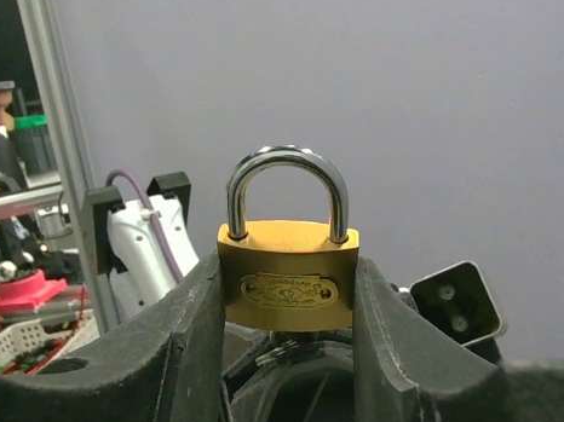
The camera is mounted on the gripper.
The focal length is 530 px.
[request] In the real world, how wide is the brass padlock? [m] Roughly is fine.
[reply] 0.04
